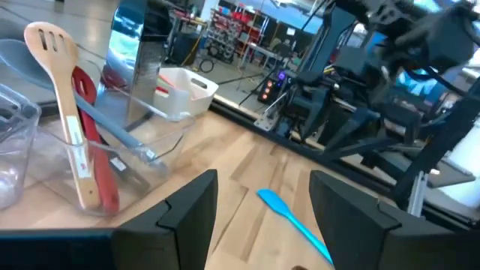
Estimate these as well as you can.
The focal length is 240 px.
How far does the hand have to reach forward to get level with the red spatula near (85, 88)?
30.9 centimetres
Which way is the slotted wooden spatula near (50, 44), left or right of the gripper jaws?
left
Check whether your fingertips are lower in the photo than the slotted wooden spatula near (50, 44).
yes
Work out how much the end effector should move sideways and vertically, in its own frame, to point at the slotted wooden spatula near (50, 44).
left by 28.7 centimetres, then up by 6.3 centimetres
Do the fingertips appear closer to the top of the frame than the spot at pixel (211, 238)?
yes
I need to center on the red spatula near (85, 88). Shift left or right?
left
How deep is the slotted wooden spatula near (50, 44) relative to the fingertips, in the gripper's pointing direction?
27.2 centimetres
